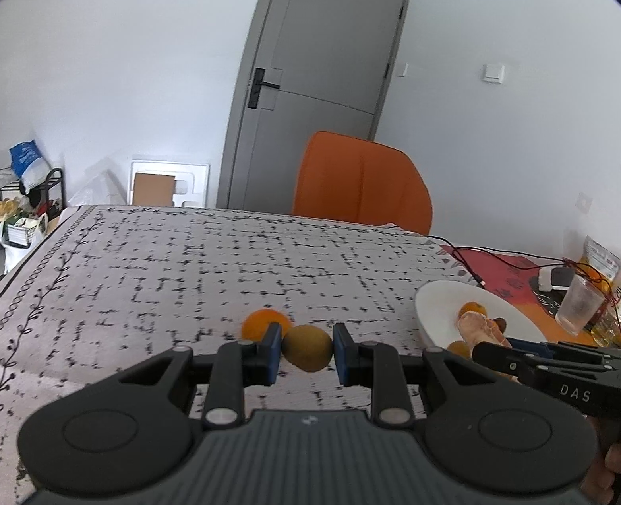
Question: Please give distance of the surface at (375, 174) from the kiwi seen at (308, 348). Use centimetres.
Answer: Approximately 80.4cm.

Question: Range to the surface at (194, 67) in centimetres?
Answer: Roughly 125.9cm.

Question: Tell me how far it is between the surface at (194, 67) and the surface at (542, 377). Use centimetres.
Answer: They're about 172.2cm apart.

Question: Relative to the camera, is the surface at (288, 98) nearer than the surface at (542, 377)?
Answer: No

